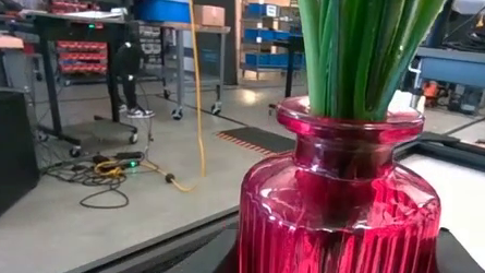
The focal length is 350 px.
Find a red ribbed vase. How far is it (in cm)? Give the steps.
Location: (339, 212)
Endpoints: (239, 238), (435, 238)
Size in pixels = 435 - 239 = 196 px
Physical size ≈ 5.2 cm
Depth = focal length * physical size / size in pixels = 350 * 5.2 / 196 = 9.3 cm
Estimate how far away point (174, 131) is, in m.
3.365
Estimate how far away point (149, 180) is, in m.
2.360
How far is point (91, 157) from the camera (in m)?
2.589
